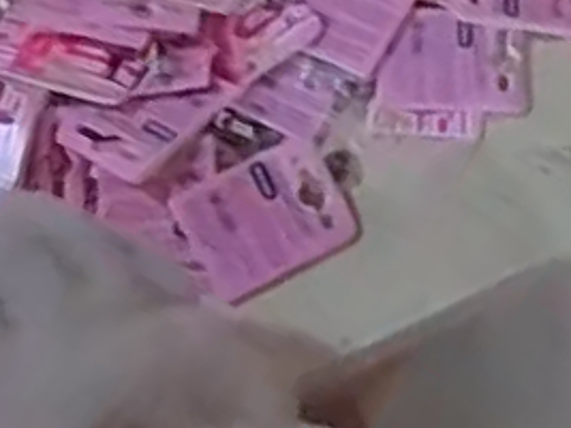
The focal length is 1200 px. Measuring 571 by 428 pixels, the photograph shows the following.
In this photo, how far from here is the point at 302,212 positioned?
0.47m

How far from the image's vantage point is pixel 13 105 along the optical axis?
47.3 cm

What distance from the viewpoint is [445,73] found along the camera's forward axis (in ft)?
1.62

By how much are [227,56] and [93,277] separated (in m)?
0.18

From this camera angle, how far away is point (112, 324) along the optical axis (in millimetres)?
320

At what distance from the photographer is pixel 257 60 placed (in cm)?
49.5

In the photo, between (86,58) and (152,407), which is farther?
(86,58)

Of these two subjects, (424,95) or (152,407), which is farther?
(424,95)

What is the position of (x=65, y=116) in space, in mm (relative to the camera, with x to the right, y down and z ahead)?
(-87, -39, 479)

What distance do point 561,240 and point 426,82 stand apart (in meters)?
0.09

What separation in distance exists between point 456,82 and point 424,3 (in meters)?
0.04

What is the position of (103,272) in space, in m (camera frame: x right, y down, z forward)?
(-0.051, 0.016, 0.341)

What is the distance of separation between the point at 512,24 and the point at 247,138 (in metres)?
0.12

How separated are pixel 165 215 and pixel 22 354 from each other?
0.16 m

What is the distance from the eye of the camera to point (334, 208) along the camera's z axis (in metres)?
0.48

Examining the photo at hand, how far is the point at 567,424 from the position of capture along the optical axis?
123.4cm

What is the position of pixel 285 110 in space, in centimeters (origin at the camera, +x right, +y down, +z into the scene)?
(0.0, -4.3, 49.3)

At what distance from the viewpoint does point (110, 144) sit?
0.47 metres

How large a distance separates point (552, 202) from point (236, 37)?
14.6cm

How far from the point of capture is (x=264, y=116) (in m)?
0.49
